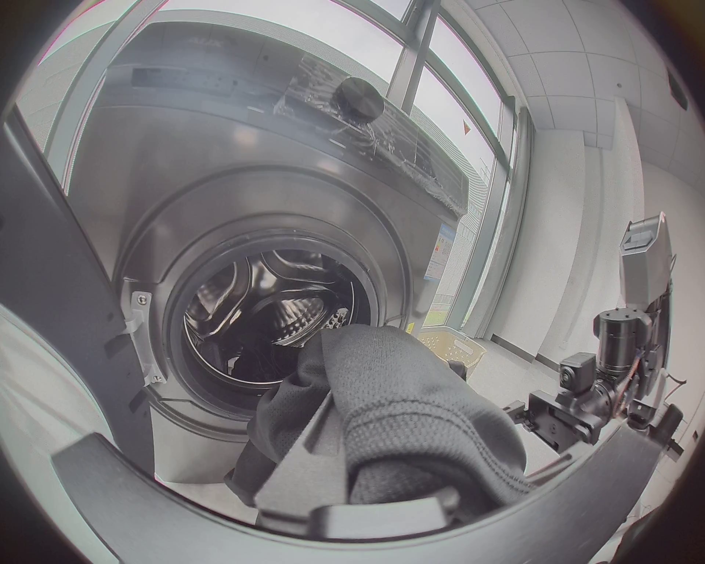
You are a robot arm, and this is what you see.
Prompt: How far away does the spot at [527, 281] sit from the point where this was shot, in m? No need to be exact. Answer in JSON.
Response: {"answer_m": 1.6}

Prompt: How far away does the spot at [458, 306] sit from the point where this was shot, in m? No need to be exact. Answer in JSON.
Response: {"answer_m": 1.8}

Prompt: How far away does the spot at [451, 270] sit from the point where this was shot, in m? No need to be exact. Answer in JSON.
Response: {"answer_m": 1.6}

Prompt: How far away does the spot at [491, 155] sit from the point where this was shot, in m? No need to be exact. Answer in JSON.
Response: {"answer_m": 1.5}

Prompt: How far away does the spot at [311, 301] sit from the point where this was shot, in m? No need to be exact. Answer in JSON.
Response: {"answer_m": 0.6}

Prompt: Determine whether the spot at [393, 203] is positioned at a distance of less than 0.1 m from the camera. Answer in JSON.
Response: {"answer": false}

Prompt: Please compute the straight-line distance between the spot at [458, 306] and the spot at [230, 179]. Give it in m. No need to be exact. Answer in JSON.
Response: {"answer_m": 2.1}

